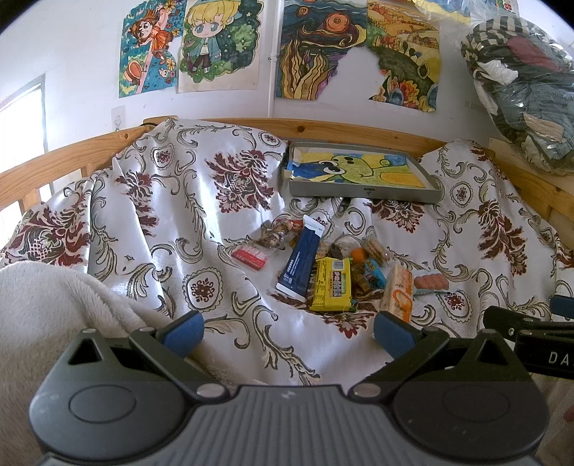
- pixel (478, 208) distance from lens: 18 inches
- pixel (263, 56) depth: 25 inches
- farther from lens, pixel (339, 91) or pixel (411, 376): Pixel (339, 91)
- pixel (320, 237) z-depth: 18 inches
- range to pixel (156, 346): 3 inches
- distance pixel (320, 237) to pixel (478, 208): 14 inches
- distance from camera to pixel (424, 184): 23 inches
